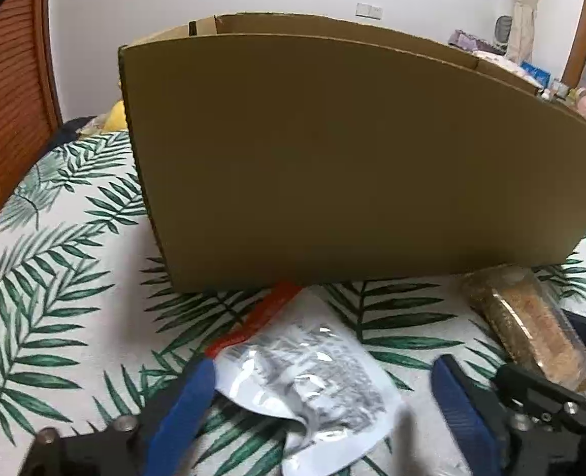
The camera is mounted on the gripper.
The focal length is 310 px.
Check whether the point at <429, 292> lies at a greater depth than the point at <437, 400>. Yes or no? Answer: yes
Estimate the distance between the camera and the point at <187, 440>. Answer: 79 mm
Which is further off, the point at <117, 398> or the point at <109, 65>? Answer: the point at <109, 65>
